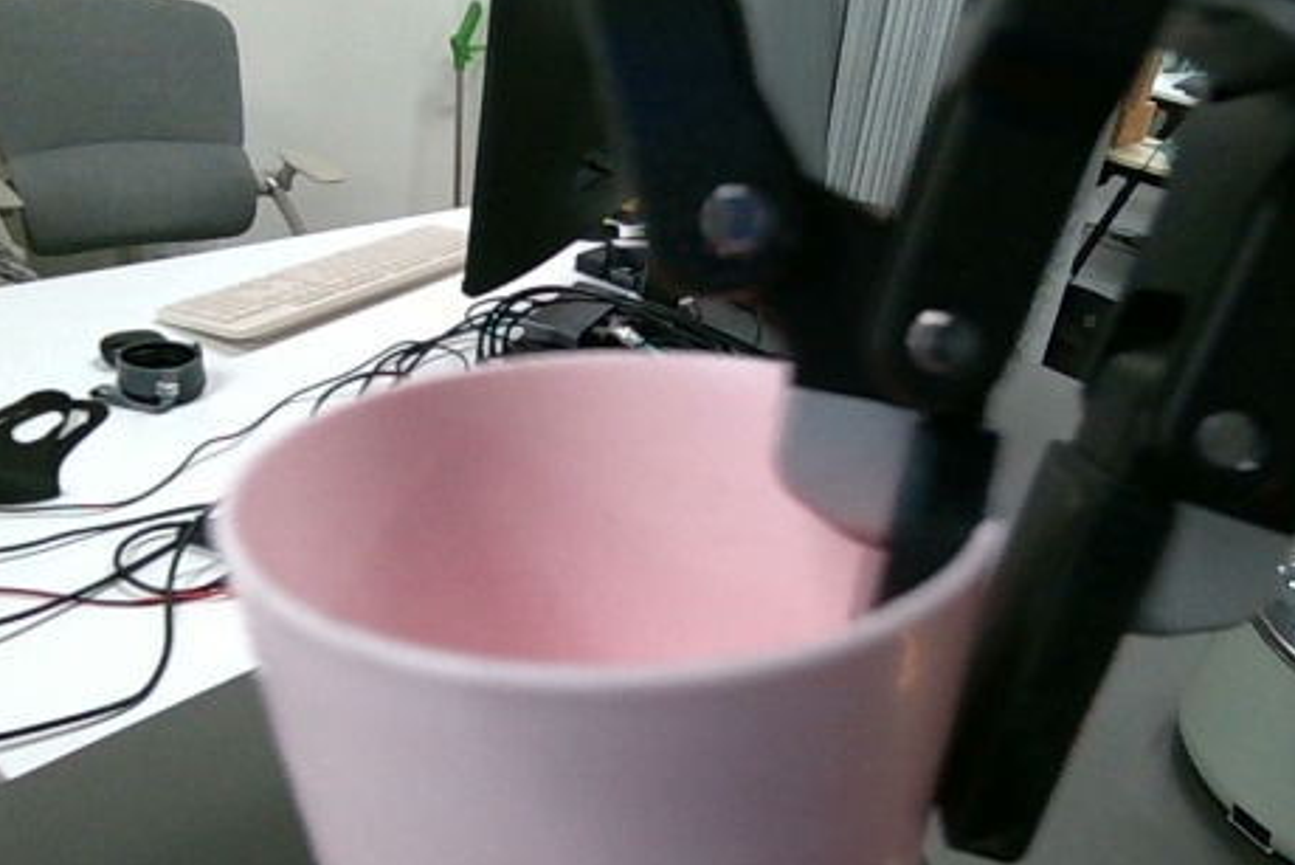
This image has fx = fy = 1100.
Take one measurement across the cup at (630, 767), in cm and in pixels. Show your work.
True size ≈ 5.8 cm
Endpoints: (285, 767), (936, 767)
Apparent size = 936 - 285 = 651 px
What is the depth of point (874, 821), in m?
0.096
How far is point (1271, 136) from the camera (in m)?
0.098
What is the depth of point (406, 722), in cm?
7.9
